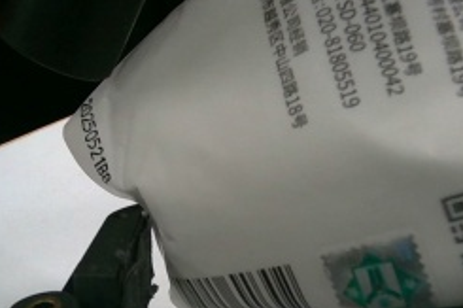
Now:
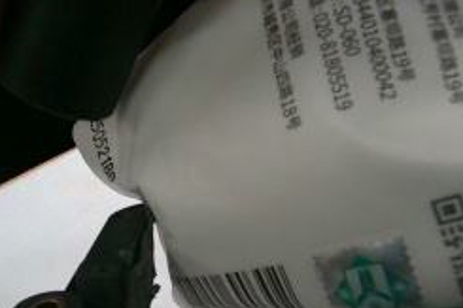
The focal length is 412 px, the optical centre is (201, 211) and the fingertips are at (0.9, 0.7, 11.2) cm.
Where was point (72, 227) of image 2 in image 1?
[68, 190]
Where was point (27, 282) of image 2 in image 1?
[21, 241]
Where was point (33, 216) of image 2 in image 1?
[28, 177]
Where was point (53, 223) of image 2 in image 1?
[49, 186]
